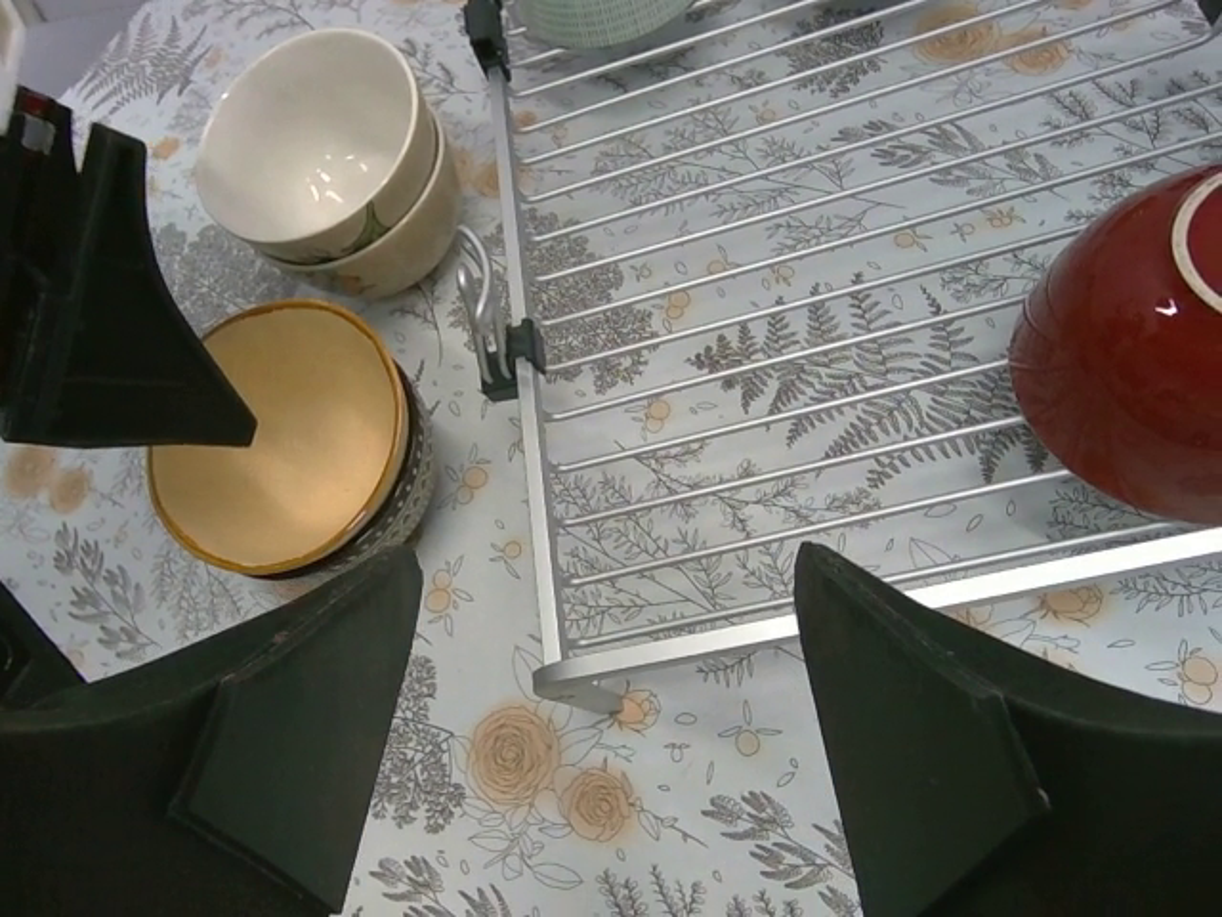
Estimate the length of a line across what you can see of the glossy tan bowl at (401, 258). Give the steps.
True size ≈ 8.8 cm
Edges: (323, 288), (458, 182)
Apparent size = √((458 - 323)² + (288 - 182)²) = 172 px
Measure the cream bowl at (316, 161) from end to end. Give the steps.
True size ≈ 11.3 cm
Edges: (234, 234), (405, 63)
Apparent size = √((405 - 234)² + (234 - 63)²) = 242 px
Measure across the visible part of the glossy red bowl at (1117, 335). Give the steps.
True size ≈ 9.0 cm
Edges: (1116, 207), (1116, 497)
Apparent size = 497 - 207 = 290 px
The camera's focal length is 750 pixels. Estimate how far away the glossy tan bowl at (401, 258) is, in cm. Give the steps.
Distance = focal length × true size / apparent size = 750 × 8.8 / 172 = 38.4 cm
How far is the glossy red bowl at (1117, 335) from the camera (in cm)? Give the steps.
Distance = focal length × true size / apparent size = 750 × 9.0 / 290 = 23.3 cm
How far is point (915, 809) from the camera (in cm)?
9.1
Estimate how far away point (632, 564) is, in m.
0.326
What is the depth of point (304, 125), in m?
0.391
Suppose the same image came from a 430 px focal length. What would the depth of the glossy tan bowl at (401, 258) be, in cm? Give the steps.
Distance = focal length × true size / apparent size = 430 × 8.8 / 172 = 22.0 cm
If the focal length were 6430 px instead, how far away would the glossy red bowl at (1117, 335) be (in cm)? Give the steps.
Distance = focal length × true size / apparent size = 6430 × 9.0 / 290 = 199.6 cm
